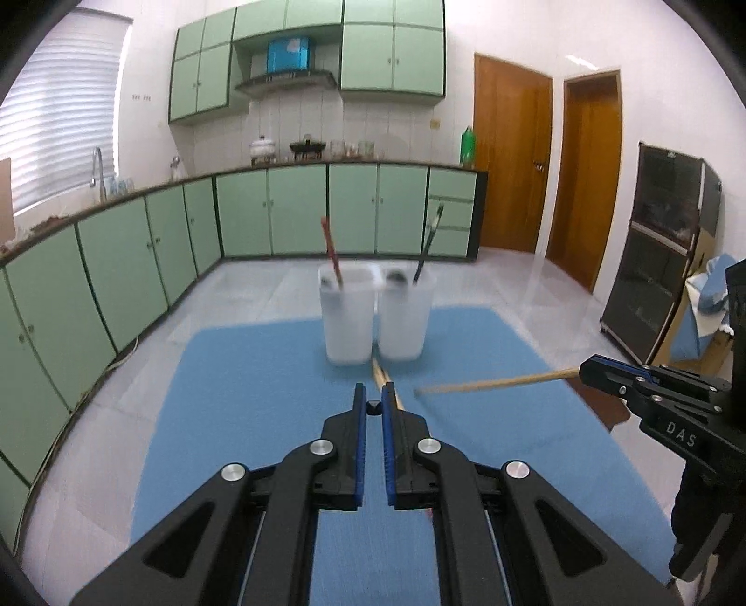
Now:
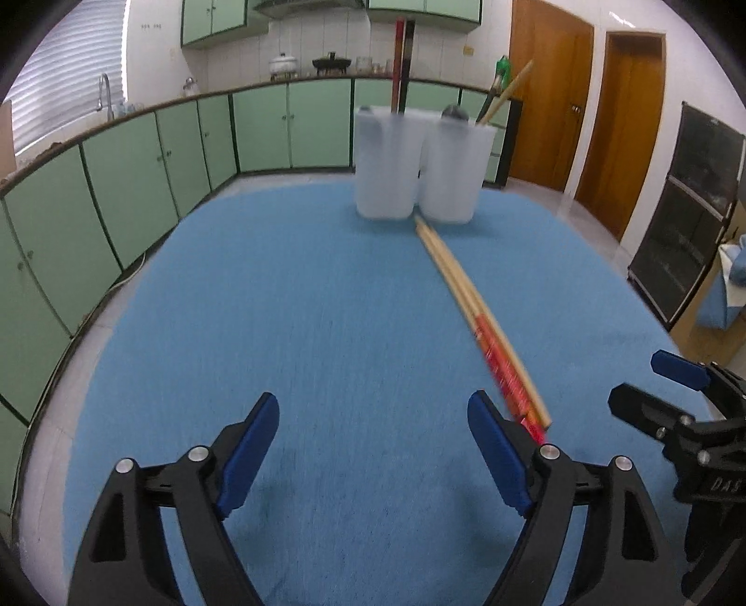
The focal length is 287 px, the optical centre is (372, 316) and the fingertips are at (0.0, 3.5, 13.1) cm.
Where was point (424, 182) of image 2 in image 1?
[379, 325]
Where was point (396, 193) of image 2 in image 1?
[356, 343]
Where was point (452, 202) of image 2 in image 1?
[402, 344]
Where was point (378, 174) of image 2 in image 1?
[341, 330]
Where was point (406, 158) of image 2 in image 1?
[361, 319]
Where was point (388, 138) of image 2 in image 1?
[346, 306]
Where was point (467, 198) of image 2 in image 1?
[414, 340]
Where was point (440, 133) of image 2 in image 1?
[386, 297]
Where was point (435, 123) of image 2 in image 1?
[382, 289]
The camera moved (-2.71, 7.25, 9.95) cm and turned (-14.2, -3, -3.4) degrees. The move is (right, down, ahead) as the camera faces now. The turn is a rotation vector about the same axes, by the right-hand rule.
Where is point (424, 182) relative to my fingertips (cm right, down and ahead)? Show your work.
Same point in image 1: (379, 325)
Lens distortion: too large to triangulate
Depth by eye ≈ 29.1 cm
Right of the camera ≈ 5.7 cm
Down from the camera ≈ -15.0 cm
From the fingertips = (right, down, depth) - fingertips = (5.7, -15.0, 29.1) - (0.0, 3.5, 13.1) = (5.7, -18.5, 16.0) cm
Between the fingers? no
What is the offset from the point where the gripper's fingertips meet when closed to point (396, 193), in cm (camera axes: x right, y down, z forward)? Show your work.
Same point in image 1: (356, 343)
Lens distortion: too large to triangulate
Depth by eye ≈ 28.6 cm
Right of the camera ≈ 2.6 cm
Down from the camera ≈ -13.2 cm
From the fingertips = (right, down, depth) - fingertips = (2.6, -13.2, 28.6) - (0.0, 3.5, 13.1) = (2.6, -16.7, 15.5) cm
Between the fingers? no
